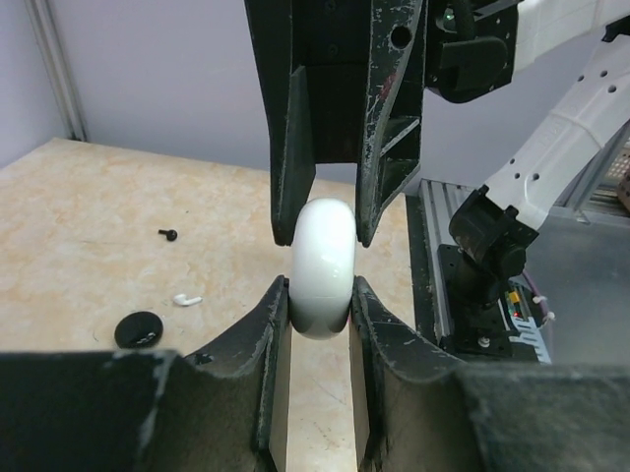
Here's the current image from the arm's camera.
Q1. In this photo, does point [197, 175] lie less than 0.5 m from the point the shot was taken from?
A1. no

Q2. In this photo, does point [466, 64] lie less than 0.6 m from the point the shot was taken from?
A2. yes

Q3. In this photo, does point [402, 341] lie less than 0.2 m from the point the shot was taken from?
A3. yes

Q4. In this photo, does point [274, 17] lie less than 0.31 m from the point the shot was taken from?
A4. yes

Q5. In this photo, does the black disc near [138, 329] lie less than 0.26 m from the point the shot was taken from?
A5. no

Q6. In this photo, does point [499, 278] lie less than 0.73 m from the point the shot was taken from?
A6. yes

